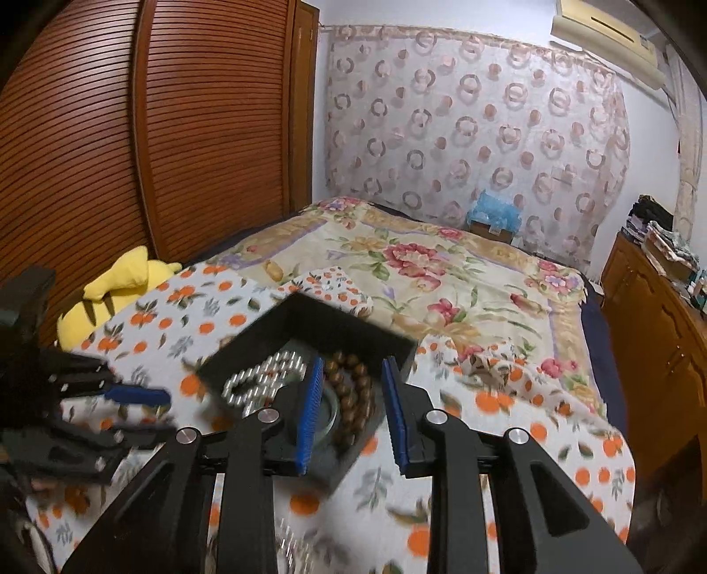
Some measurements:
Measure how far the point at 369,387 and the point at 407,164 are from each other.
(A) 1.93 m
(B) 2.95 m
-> (A) 1.93 m
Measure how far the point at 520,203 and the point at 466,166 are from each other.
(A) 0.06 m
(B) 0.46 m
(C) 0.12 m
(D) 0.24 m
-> (B) 0.46 m
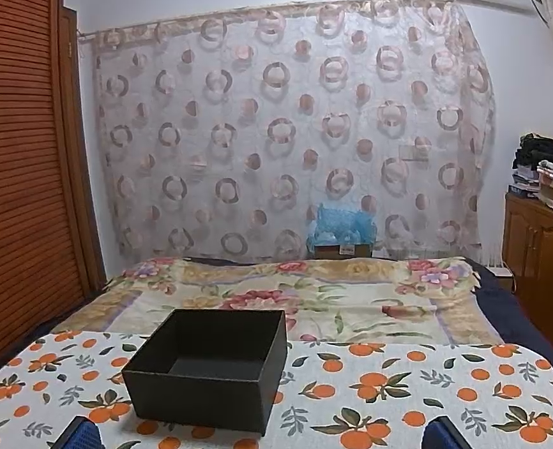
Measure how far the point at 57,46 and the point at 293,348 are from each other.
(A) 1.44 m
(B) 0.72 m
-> (A) 1.44 m
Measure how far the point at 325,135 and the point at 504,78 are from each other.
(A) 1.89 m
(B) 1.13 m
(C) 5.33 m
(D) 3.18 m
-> (B) 1.13 m
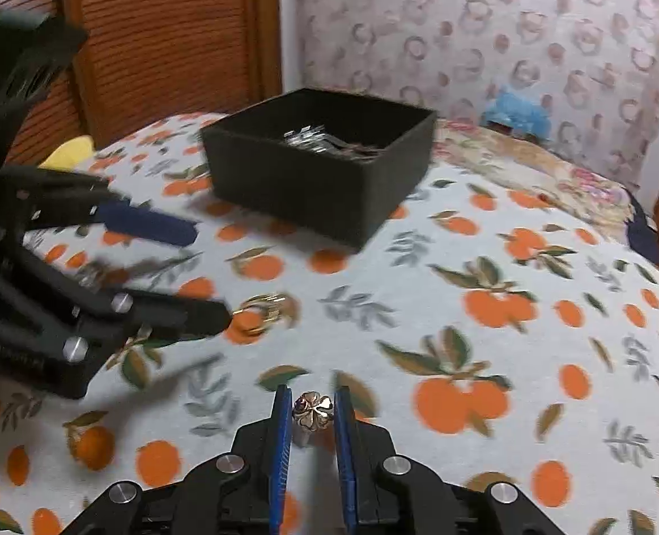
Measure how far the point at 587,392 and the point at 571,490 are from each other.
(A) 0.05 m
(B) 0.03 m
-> (A) 0.05 m
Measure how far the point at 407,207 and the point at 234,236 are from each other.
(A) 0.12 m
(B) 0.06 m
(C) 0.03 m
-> (A) 0.12 m
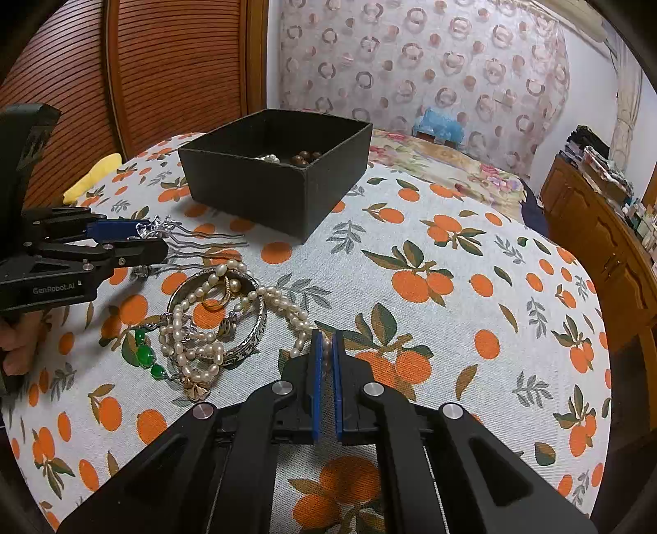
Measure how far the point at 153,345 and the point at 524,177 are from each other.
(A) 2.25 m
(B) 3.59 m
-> (A) 2.25 m
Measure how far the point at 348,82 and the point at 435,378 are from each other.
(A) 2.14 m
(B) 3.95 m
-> (A) 2.14 m
